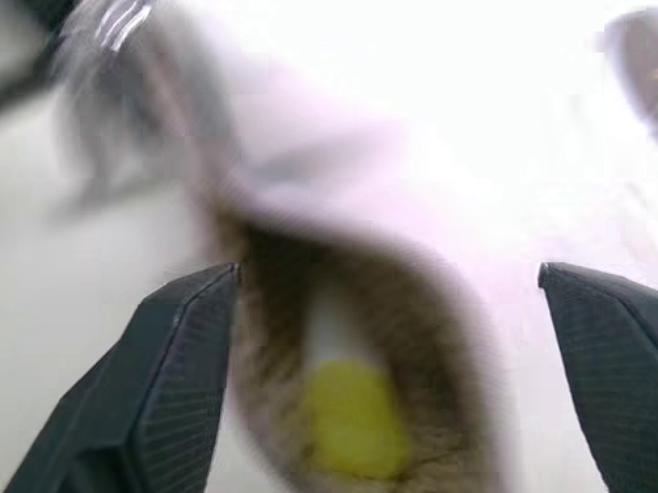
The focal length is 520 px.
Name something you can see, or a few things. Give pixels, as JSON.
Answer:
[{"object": "highlighter", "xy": [350, 418]}]

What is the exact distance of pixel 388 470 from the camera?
0.694 feet

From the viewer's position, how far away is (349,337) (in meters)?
0.24

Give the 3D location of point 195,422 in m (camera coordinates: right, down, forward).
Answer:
(-0.019, 0.025, 0.074)

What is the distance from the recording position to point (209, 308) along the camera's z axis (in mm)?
83

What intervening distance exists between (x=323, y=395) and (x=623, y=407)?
0.545ft

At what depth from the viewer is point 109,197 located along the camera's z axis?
23.5 cm

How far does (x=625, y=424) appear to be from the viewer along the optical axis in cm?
7.1

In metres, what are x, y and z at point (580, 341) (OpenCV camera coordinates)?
(0.043, 0.016, 0.086)

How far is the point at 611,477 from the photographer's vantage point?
7.5 centimetres

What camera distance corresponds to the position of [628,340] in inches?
2.79

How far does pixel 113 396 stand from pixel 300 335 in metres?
0.18

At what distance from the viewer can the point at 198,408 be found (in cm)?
7.6
